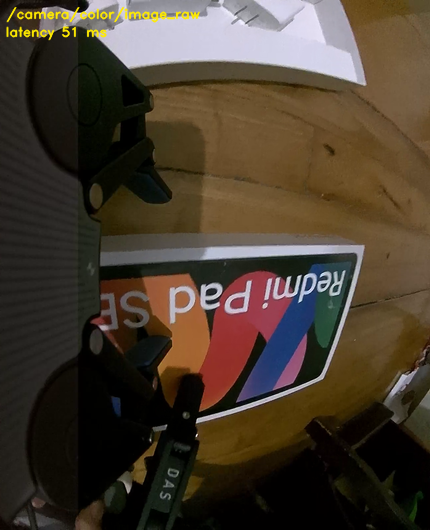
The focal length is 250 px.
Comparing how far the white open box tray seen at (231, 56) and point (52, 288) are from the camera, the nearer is point (52, 288).
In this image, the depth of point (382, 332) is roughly 15.8 in.
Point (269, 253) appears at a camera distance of 6.5 in.
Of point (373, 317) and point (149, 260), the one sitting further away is point (373, 317).
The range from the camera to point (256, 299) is 6.9 in.
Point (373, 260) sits 11.6 in from the camera.
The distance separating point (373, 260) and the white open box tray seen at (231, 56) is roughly 11.7 in.
